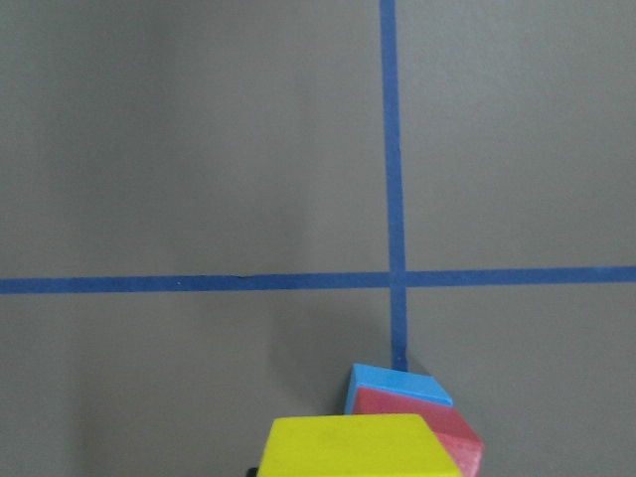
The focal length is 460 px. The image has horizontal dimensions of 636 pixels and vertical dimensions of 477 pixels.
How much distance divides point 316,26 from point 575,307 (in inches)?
9.39

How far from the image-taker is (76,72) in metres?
0.30

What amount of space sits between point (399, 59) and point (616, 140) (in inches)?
5.65

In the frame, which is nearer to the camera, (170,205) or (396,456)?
(396,456)

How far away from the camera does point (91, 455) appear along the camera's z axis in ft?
0.94

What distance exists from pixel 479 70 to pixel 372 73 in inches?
2.65

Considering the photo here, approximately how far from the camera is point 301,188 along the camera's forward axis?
0.29 m

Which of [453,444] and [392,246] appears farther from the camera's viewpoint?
[392,246]

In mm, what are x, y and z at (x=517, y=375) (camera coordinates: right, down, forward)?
(122, 82, 281)

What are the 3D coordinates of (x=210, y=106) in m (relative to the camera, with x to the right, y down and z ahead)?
(-0.069, -0.085, 0.294)

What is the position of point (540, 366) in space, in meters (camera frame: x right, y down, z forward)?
(0.135, 0.077, 0.281)

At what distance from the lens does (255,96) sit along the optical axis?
0.29 m

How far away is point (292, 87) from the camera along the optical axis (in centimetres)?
29.3

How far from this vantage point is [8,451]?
28.9 cm

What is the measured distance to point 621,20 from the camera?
28.8cm

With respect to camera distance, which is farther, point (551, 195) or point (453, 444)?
point (551, 195)

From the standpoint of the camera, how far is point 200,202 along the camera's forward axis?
0.958ft

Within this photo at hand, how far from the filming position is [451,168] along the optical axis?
0.29m

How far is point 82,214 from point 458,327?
0.810 feet

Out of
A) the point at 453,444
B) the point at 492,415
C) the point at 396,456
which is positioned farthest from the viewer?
the point at 492,415

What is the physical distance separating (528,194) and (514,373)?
110 millimetres

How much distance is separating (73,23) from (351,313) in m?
0.26

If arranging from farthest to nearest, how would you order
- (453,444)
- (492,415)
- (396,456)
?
(492,415) > (453,444) > (396,456)
